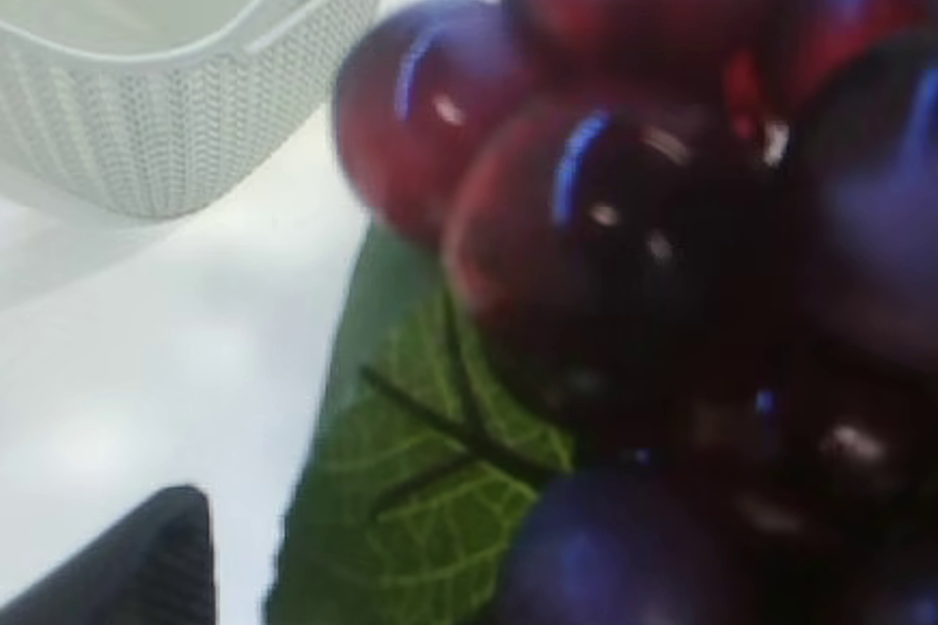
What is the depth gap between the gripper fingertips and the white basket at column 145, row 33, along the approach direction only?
0.297m
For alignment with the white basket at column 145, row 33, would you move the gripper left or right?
left
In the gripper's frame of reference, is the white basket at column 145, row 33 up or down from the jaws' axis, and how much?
0.015m up
